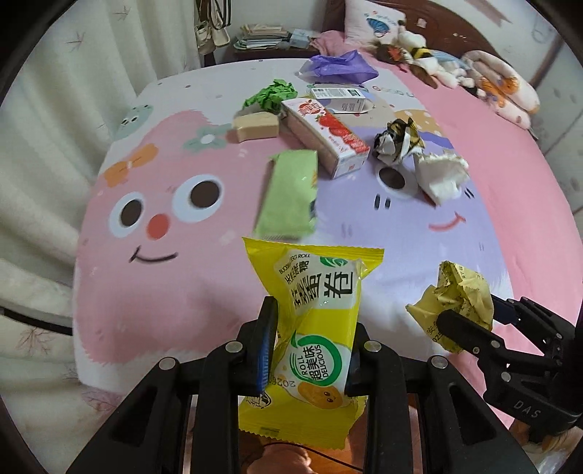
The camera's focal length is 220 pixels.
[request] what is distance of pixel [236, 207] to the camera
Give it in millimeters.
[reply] Roughly 243 millimeters
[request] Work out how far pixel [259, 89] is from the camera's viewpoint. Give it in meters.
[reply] Roughly 0.336 meters
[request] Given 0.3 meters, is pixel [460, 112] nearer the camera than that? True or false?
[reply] False
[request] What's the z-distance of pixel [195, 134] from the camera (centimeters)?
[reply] Roughly 28.3 centimeters
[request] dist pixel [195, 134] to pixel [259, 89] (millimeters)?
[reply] Roughly 159 millimeters
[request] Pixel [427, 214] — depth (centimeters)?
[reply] Roughly 26.2 centimeters
